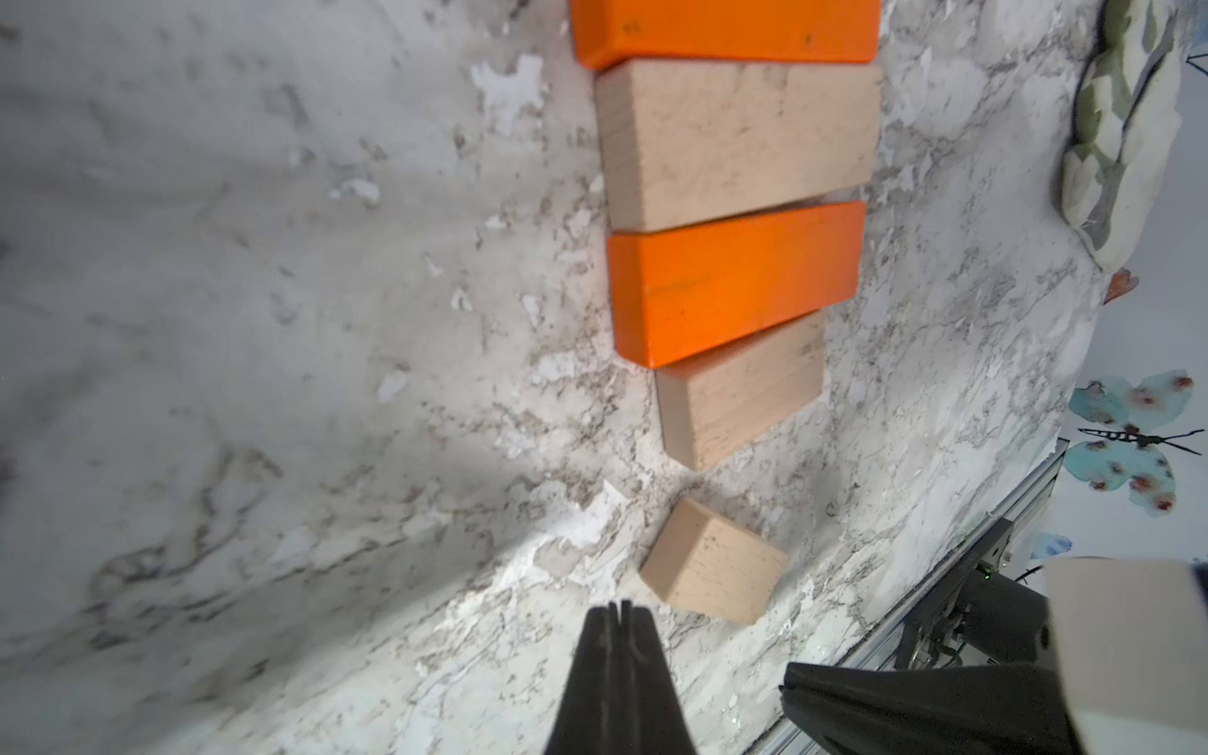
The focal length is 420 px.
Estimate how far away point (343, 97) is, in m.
0.068
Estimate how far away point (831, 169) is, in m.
0.120
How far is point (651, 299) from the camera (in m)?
0.096
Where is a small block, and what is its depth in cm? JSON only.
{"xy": [713, 570], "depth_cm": 13.9}
